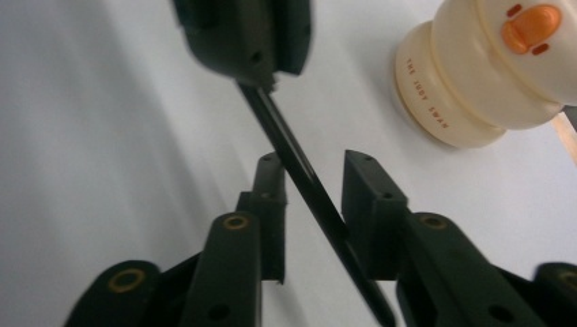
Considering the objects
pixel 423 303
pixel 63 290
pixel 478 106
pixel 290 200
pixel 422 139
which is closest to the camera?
pixel 423 303

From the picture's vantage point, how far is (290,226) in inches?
5.86

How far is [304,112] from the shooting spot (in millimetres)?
175

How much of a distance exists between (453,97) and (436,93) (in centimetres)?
1.1

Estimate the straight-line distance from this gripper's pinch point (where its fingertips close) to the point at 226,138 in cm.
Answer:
5.7

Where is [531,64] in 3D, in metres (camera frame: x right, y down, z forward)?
(0.122, -0.049, 0.147)

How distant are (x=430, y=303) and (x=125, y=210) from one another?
0.113 m

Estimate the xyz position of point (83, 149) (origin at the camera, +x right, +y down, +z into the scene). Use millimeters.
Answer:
(-84, -6, 121)

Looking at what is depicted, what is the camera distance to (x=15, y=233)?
10.4cm

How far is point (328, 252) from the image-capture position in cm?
15.3

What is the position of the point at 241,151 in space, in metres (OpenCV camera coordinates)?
(-0.024, -0.006, 0.151)

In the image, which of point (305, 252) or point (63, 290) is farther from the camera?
point (305, 252)

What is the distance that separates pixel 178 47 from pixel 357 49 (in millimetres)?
126

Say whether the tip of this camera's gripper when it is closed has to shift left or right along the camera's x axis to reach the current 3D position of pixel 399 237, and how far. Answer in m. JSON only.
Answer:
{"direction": "right", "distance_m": 0.020}

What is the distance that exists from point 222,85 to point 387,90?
12.1 centimetres

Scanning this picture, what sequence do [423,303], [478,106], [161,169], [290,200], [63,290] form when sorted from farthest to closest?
[478,106]
[290,200]
[161,169]
[63,290]
[423,303]

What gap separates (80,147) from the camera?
0.121m

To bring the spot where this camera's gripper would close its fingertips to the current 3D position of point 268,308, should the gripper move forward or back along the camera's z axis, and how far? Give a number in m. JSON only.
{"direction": "forward", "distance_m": 0.020}

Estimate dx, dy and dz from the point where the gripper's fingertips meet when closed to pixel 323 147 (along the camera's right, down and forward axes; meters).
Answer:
(0.012, -0.015, 0.060)

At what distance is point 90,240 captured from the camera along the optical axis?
112mm

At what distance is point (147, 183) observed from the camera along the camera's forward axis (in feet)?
0.418

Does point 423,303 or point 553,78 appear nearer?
point 423,303

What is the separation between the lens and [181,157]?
0.137 meters

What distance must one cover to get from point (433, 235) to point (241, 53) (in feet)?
0.192

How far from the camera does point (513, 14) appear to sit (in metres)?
0.143

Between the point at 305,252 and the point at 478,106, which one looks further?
the point at 478,106

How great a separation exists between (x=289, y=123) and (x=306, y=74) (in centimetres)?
4.0
